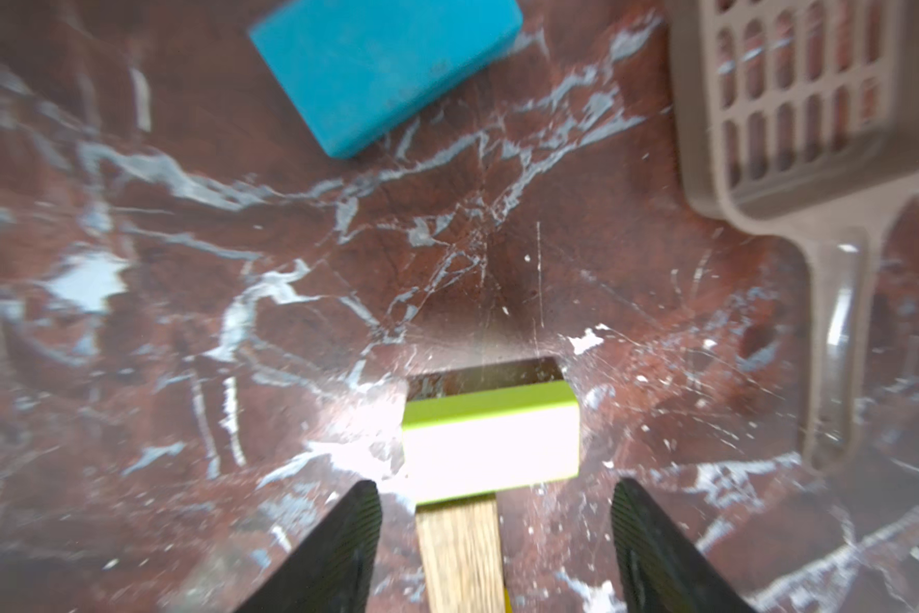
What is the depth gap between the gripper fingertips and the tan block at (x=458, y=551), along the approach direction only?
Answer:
about 14 mm
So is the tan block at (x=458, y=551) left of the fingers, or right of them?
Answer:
left
